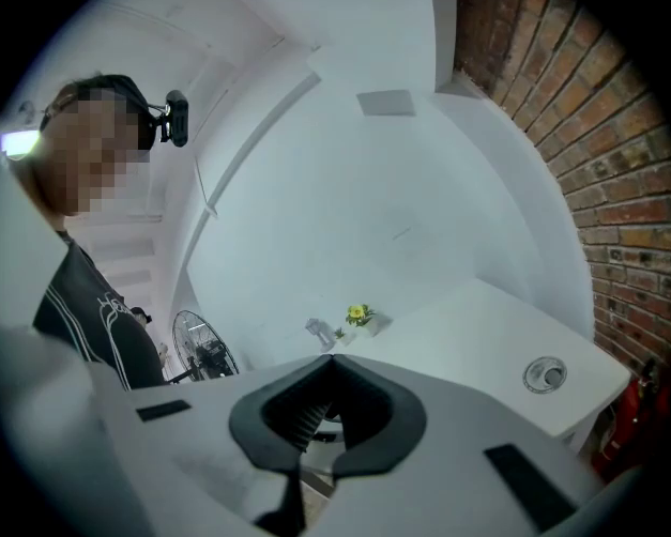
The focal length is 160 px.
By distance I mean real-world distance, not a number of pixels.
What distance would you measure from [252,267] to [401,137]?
1.07 metres

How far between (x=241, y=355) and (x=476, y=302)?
5.428 feet

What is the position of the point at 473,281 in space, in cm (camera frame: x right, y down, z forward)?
(50.5, 4.8, 48.5)

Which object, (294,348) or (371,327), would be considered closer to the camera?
(371,327)

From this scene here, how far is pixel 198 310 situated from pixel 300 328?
2418mm

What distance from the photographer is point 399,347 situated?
43.7 centimetres

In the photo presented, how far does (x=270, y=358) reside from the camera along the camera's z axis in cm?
104.6

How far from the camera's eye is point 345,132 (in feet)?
2.05

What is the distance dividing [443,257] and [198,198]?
72.10 inches

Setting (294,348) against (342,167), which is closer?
(342,167)

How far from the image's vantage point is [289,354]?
0.95 m

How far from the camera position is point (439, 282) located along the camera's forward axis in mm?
564

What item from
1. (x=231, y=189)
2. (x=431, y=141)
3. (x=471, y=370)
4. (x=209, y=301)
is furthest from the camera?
(x=209, y=301)

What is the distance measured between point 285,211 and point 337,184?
31.5 centimetres

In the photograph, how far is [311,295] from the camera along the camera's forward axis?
0.81 m

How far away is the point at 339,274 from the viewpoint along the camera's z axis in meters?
0.73

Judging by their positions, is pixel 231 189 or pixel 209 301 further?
pixel 209 301

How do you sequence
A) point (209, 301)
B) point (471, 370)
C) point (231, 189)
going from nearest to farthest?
point (471, 370)
point (231, 189)
point (209, 301)

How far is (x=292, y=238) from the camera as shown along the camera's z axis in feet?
2.67

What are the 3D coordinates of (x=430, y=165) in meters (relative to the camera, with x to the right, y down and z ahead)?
(0.368, -0.401, 0.511)

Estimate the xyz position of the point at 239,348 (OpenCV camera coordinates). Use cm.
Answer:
(-84.3, 69.7, 121.2)

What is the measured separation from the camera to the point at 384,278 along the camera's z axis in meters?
0.65

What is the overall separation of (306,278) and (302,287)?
5.6cm
